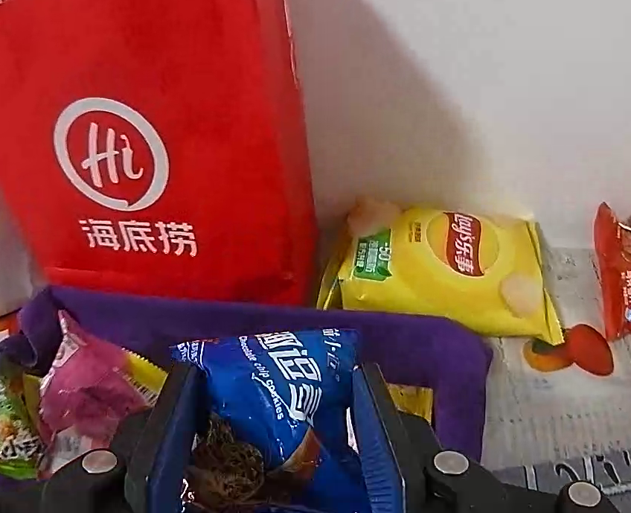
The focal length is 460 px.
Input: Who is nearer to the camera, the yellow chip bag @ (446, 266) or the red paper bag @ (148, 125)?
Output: Of the yellow chip bag @ (446, 266) and the red paper bag @ (148, 125), the camera is closer to the red paper bag.
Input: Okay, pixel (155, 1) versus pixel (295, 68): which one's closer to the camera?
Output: Of pixel (295, 68) and pixel (155, 1), the one nearer the lens is pixel (155, 1).
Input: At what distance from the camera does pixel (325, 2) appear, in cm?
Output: By my estimate, pixel (325, 2) is 29.1 cm from the camera.
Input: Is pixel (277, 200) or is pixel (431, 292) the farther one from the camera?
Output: Of the pair pixel (277, 200) and pixel (431, 292), the one farther out is pixel (431, 292).
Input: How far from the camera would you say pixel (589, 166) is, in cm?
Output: Pixel (589, 166) lies at roughly 35.0 cm from the camera.
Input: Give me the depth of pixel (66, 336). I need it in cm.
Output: The depth at pixel (66, 336) is 25.2 cm.
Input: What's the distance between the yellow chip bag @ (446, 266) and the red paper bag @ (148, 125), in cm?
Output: A straight line from the yellow chip bag @ (446, 266) to the red paper bag @ (148, 125) would be 22.7 cm long.
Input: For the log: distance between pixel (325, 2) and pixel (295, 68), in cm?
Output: A string stretched from pixel (325, 2) to pixel (295, 68) would measure 5.4 cm.
